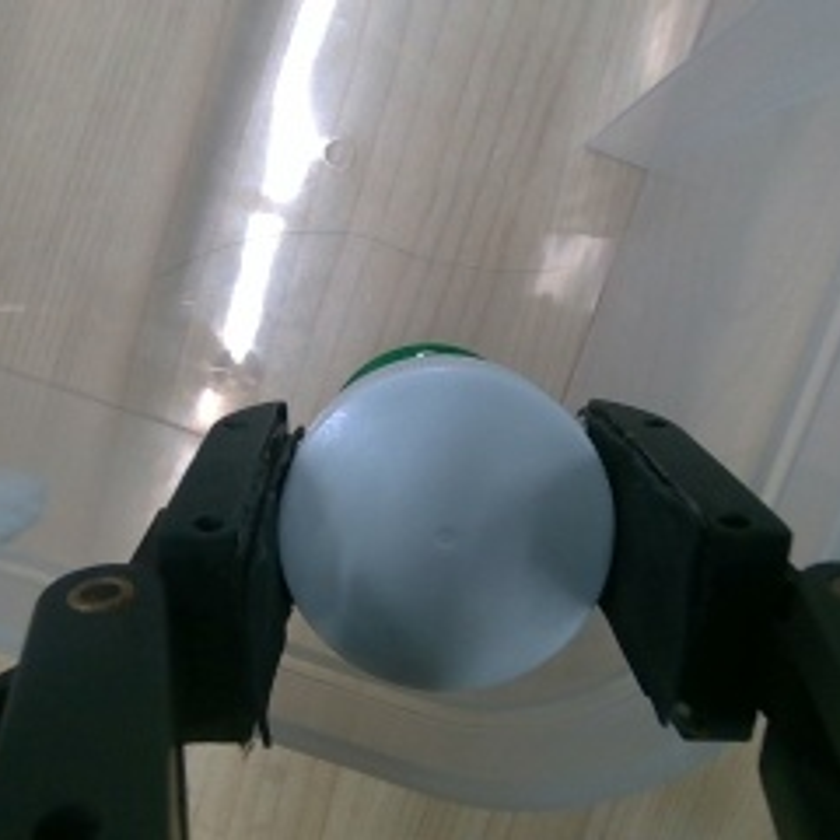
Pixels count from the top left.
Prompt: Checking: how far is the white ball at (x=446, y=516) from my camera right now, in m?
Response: 0.084m

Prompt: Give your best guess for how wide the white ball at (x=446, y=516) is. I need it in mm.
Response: 38mm

